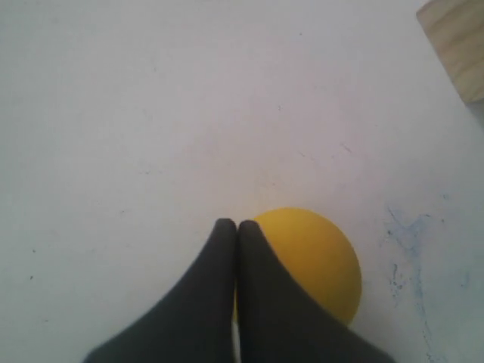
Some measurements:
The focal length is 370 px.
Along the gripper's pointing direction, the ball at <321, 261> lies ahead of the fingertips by 2.2 cm.
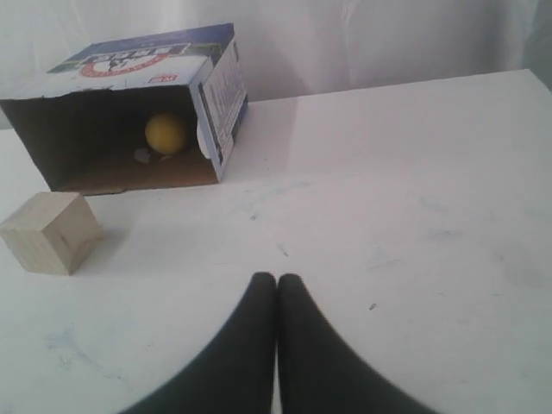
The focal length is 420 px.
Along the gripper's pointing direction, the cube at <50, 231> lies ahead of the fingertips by 28.0 cm.
